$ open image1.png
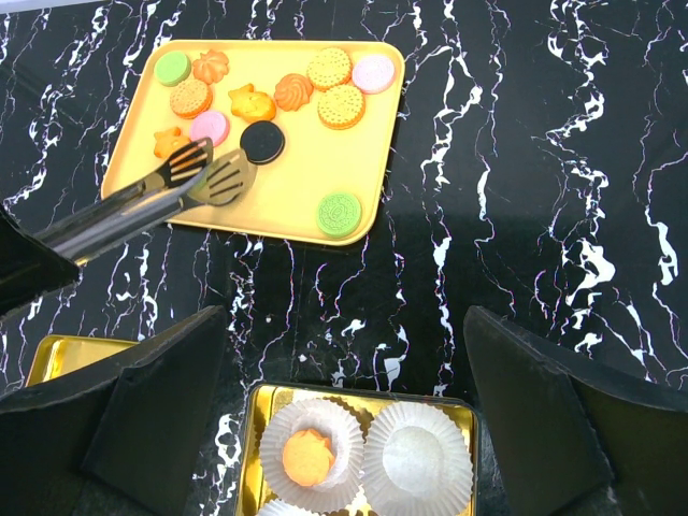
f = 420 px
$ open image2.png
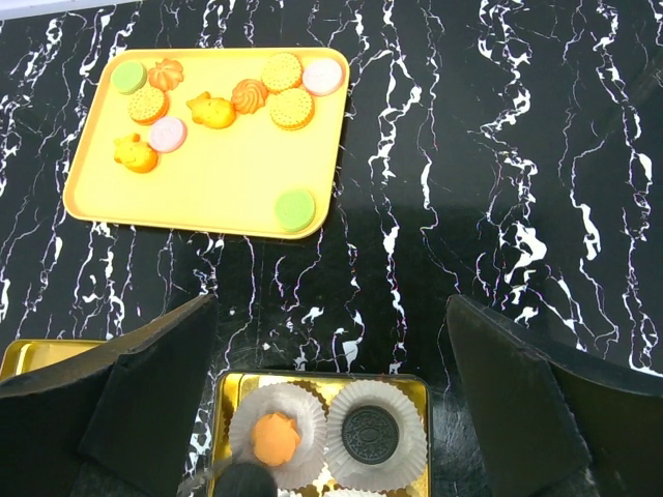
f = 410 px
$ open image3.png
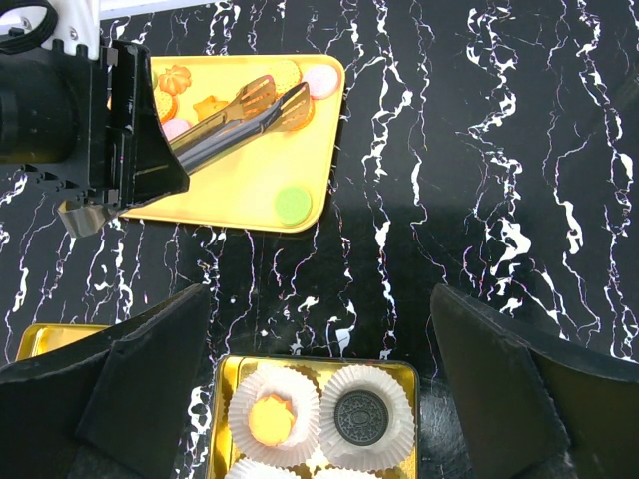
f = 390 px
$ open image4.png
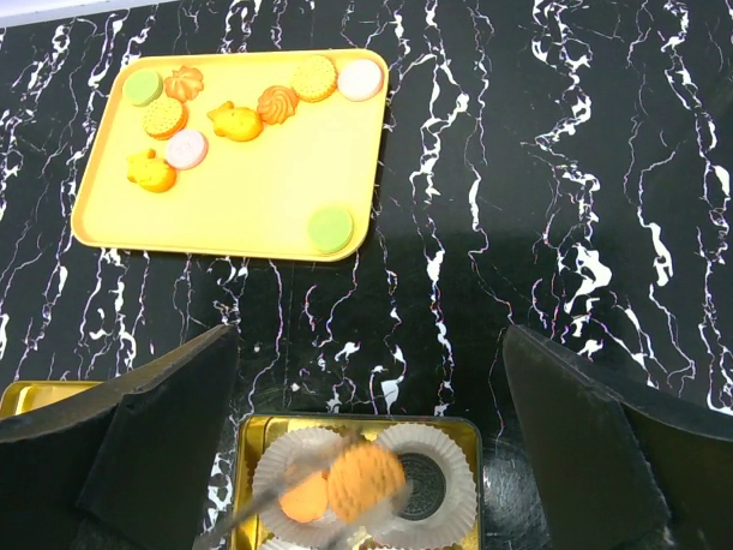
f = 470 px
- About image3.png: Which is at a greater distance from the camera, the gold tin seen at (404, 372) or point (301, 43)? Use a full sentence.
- For the gold tin seen at (404, 372) versus point (301, 43), the deeper object is point (301, 43).
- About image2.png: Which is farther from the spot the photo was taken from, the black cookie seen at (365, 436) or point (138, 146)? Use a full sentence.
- Depth comparison of the black cookie seen at (365, 436) and point (138, 146): the farther is point (138, 146).
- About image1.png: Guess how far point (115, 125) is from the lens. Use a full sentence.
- The picture puts point (115, 125) at a depth of 494 millimeters.
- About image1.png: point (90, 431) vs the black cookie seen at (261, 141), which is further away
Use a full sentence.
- Of point (90, 431) and the black cookie seen at (261, 141), the more remote from the camera is the black cookie seen at (261, 141).
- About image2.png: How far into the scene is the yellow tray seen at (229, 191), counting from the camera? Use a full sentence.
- By my estimate, the yellow tray seen at (229, 191) is 431 millimeters from the camera.
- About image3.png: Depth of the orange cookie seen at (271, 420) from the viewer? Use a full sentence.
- The orange cookie seen at (271, 420) sits 346 millimeters from the camera.
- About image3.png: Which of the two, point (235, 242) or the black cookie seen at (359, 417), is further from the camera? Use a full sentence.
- Seen from the camera, of point (235, 242) and the black cookie seen at (359, 417) the further one is point (235, 242).
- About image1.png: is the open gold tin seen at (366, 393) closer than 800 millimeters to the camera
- yes
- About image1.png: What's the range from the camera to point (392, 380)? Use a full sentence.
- The scene depth at point (392, 380) is 355 millimeters.
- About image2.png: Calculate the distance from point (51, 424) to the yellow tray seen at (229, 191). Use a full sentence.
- In the real scene, point (51, 424) and the yellow tray seen at (229, 191) are separated by 385 millimeters, point to point.
